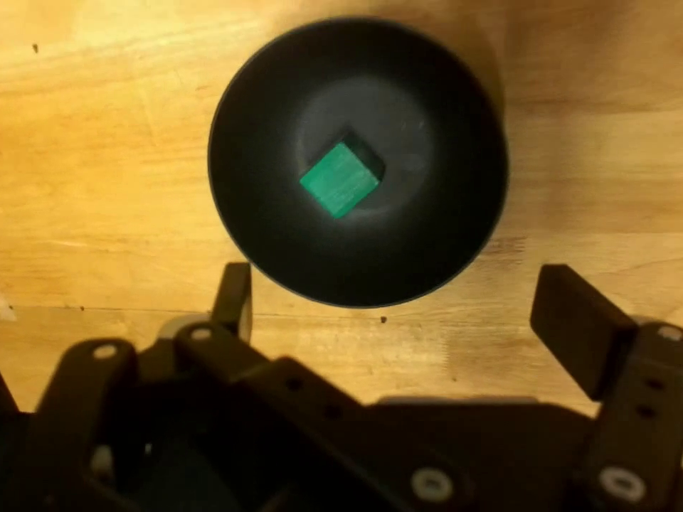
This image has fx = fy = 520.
Depth estimate for the spot at (x=282, y=160), please.
A: 21.0 cm
B: 36.1 cm
B
What distance separates the black bowl at (x=441, y=235) from the camera?
A: 34.5 cm
B: 50.1 cm
A
how much deeper in the frame is the spot at (x=30, y=365) than the green block at (x=341, y=180)
A: 30.0 cm
B: 11.7 cm
C: 48.1 cm
D: 18.7 cm
D
What margin of depth does the spot at (x=108, y=191) have over the spot at (x=94, y=404)?
A: 70.3 cm
B: 32.7 cm
B
Depth ordering question: the spot at (x=645, y=366) in front of the spot at (x=178, y=279) relative to the camera?
A: No
B: Yes
B
What is the depth value of the spot at (x=50, y=108)?
A: 39.0 cm
B: 20.9 cm
A
Can you measure the black bowl at (x=441, y=235) to the spot at (x=645, y=366)?
A: 17.0 cm
B: 24.7 cm
C: 36.1 cm
D: 11.6 cm
B
